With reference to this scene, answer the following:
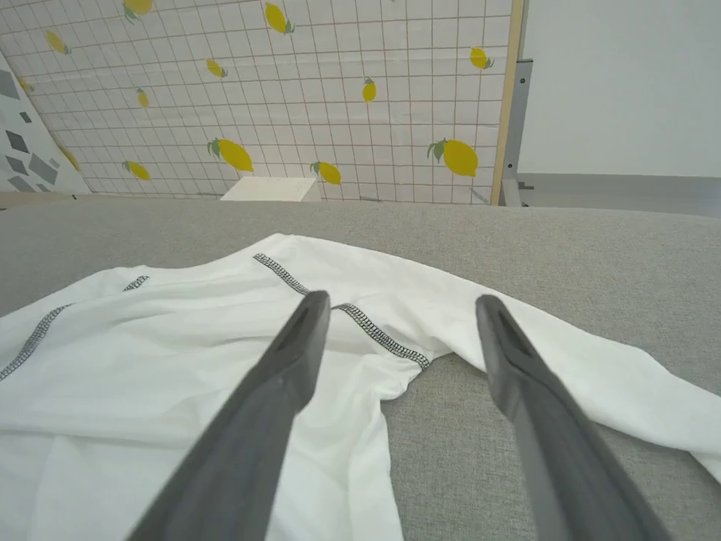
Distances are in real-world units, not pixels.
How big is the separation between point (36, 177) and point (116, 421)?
1434 millimetres

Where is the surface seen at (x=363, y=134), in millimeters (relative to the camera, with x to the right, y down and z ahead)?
(8, -327, 884)

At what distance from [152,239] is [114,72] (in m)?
0.783

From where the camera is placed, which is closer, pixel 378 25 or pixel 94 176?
pixel 378 25

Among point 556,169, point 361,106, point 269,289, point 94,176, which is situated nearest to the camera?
point 269,289

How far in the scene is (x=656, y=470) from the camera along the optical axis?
18.3 centimetres

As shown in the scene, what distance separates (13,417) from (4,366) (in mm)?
62

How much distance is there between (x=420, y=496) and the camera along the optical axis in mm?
195

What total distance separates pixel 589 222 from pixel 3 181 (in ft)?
5.830

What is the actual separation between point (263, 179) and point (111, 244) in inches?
25.36

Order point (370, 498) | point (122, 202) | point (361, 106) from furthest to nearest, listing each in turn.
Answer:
point (361, 106)
point (122, 202)
point (370, 498)

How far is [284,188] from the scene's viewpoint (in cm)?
98.1

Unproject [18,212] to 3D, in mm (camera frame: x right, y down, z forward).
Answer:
(-495, -84, 553)

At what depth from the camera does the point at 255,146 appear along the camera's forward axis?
984mm

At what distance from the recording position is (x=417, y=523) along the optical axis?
0.186 meters

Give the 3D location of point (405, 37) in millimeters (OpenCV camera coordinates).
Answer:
(91, -469, 728)

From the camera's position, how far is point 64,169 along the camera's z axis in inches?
47.58

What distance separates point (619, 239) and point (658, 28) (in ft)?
2.479

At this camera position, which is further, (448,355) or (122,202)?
(122,202)

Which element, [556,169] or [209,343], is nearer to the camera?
[209,343]

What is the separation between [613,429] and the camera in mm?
202

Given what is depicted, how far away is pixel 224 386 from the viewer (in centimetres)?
25.5

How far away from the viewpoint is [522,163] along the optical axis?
3.284 ft
